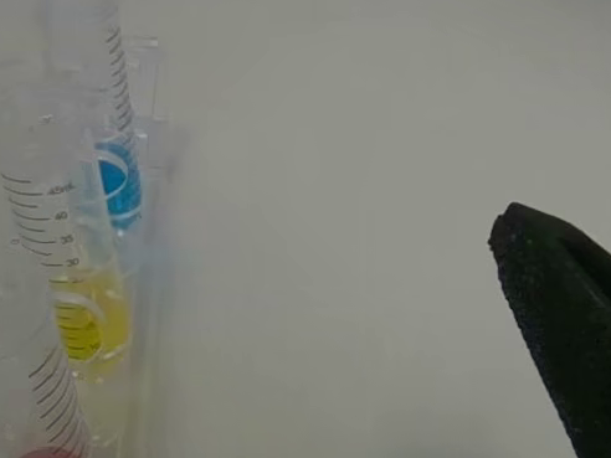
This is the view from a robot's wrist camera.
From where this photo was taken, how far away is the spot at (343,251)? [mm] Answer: approximately 372 mm
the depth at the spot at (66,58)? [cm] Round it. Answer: approximately 27 cm
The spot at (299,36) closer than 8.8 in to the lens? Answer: no
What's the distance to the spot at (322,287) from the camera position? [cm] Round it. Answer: approximately 35 cm
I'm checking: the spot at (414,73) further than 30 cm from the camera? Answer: yes
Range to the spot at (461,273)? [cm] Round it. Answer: approximately 37 cm
